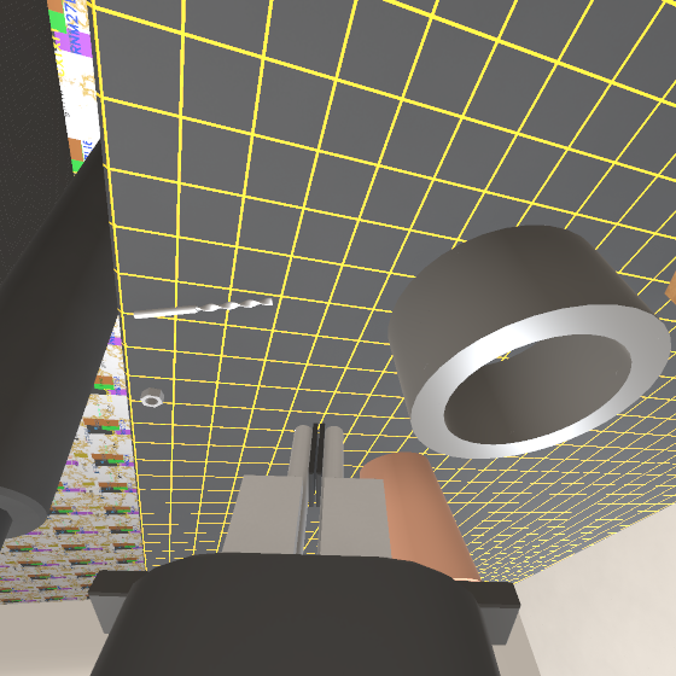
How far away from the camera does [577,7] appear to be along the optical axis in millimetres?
118

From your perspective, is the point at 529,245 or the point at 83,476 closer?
the point at 529,245

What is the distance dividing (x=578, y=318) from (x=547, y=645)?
0.892 m

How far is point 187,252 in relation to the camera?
0.528 feet

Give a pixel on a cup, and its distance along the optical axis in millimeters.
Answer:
(420, 516), 262 millimeters

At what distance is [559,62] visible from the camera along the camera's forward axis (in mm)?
128

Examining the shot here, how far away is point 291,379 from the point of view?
0.225 meters

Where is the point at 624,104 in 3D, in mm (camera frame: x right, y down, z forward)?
(95, -77, 139)

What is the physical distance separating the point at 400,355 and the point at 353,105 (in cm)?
9.9

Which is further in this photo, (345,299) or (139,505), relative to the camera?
(139,505)

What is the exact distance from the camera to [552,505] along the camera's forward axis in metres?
0.417

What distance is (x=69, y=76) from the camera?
2.964 feet

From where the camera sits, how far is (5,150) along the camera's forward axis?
0.727 m

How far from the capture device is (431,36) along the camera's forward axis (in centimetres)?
11.9

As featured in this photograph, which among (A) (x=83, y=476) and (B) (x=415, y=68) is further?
(A) (x=83, y=476)

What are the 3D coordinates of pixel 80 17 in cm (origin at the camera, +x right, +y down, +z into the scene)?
(-51.1, -63.6, 83.5)

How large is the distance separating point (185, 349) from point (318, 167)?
107 millimetres

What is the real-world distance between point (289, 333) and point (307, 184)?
75 millimetres

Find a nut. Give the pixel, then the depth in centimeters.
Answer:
(152,397), 21.4 centimeters
